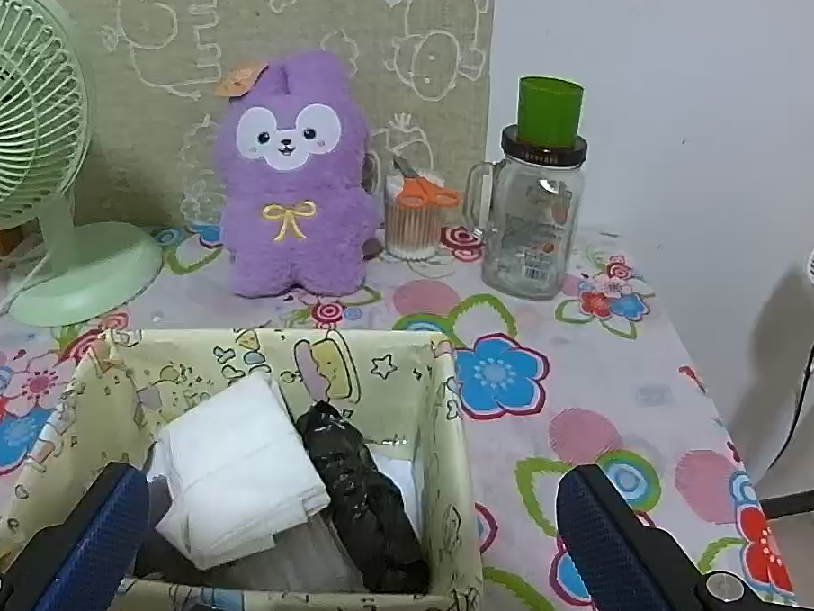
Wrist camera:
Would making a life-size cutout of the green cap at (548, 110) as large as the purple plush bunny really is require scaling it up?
Yes
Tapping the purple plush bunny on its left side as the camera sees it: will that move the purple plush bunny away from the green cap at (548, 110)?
No
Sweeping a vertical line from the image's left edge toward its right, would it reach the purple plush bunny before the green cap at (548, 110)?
Yes
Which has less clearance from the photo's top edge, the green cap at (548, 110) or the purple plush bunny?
The green cap
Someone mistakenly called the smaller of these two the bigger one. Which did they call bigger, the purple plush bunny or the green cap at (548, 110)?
The green cap
